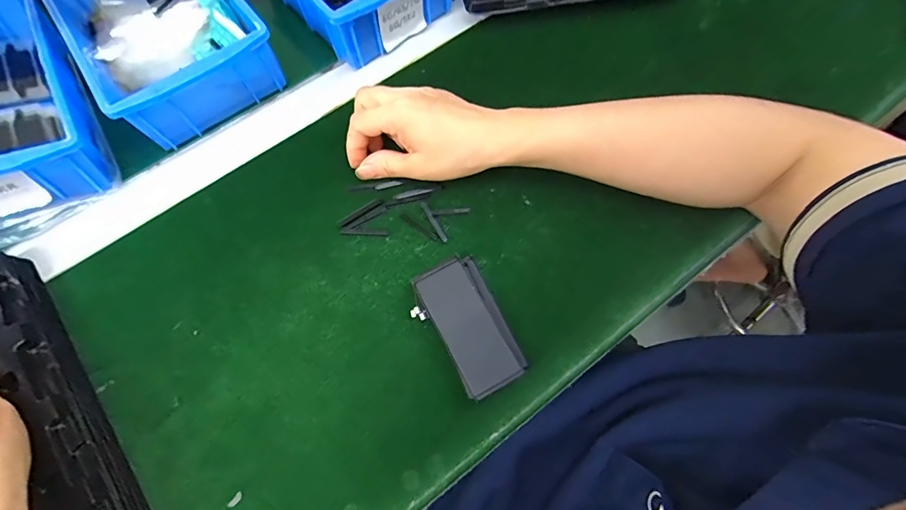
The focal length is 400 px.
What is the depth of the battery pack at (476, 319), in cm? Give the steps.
Endpoints: (433, 268), (498, 389)
Real span: about 9.9 cm
Span in the image = sqrt((498 - 433)^2 + (389 - 268)^2) = 137 px
Distance = focal length * real span / span in the image = 400 * 9.9 / 137 = 28.9 cm
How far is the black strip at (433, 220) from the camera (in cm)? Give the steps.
Endpoints: (422, 202), (446, 242)
Real span: about 3.8 cm
Span in the image = sqrt((446 - 422)^2 + (242 - 202)^2) = 47 px
Distance = focal length * real span / span in the image = 400 * 3.8 / 47 = 32.3 cm
